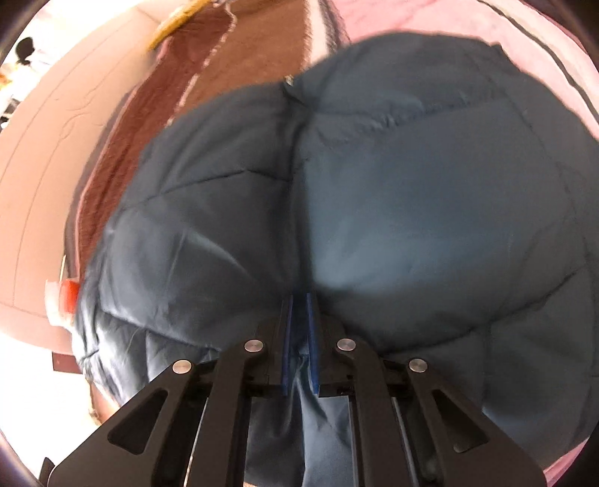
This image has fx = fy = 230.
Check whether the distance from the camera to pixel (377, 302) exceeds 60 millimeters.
yes
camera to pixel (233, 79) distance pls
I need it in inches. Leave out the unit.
10.6
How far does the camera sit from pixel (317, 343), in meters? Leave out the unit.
0.085
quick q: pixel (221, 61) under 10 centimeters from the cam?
no
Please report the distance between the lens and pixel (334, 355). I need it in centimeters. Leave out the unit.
7.9
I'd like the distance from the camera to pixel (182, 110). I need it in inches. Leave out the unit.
12.0
